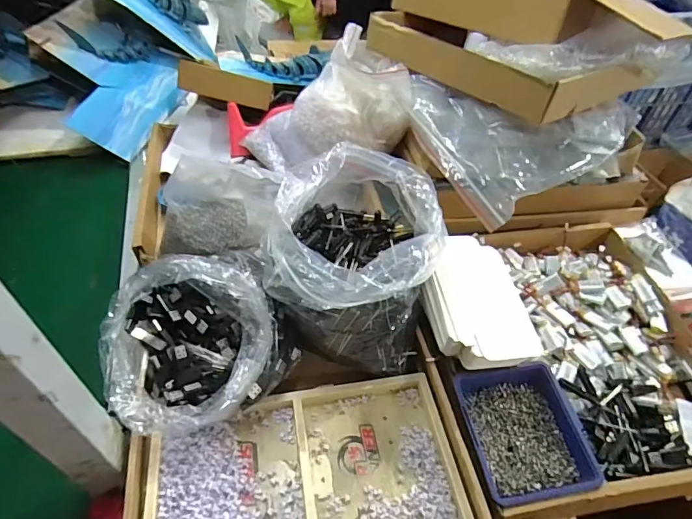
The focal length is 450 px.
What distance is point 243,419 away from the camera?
53.0cm

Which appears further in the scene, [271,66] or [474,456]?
[271,66]

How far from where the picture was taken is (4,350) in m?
0.28

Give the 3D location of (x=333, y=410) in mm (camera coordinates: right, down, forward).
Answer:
(-15, 184, 549)

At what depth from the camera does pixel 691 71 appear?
1423 mm

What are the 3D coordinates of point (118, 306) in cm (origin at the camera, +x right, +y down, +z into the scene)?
(-25.1, 5.2, 49.8)

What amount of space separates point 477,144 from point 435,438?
40.5 centimetres

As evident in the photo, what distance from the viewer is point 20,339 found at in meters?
0.30

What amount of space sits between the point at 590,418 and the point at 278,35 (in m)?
1.39

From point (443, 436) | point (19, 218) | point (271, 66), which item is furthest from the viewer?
point (271, 66)

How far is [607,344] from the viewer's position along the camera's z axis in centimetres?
58.6

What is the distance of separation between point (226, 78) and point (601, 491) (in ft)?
2.73

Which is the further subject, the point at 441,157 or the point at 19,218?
the point at 19,218

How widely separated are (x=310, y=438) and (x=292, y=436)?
0.069 feet

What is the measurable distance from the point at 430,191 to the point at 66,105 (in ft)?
2.89

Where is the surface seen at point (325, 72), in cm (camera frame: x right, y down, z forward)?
(-3.4, -30.9, 74.6)

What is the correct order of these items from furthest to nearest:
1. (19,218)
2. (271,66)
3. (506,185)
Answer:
1. (271,66)
2. (19,218)
3. (506,185)

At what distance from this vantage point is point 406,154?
74.6 centimetres

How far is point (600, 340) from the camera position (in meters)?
0.59

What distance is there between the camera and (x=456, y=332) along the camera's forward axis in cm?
49.7

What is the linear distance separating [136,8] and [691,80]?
1.67m

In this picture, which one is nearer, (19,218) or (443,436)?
(443,436)

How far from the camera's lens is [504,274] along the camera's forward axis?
54.9cm
